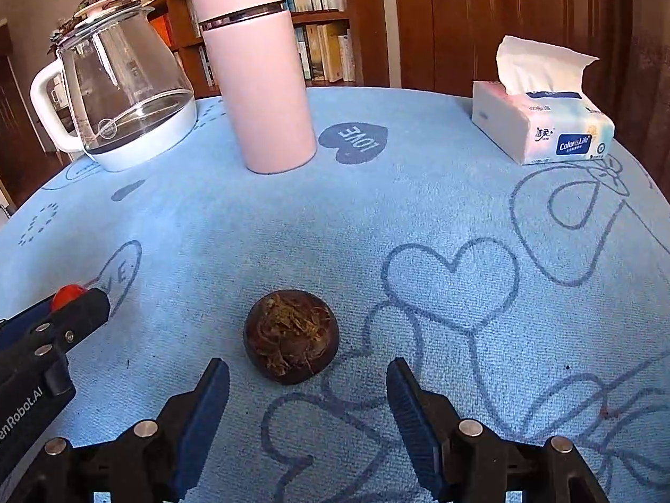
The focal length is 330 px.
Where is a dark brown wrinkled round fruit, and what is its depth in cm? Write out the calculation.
Pixel: (291, 338)
Edge pixels: (249, 359), (331, 311)
Size in pixels = sqrt((331 - 249)**2 + (359 - 311)**2) = 95 px
Real size ~ 3.9 cm
Depth = focal length * real size / size in pixels = 330 * 3.9 / 95 = 13.5 cm
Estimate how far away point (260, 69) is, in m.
0.185
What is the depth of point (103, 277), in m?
0.200
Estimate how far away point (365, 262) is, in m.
0.170
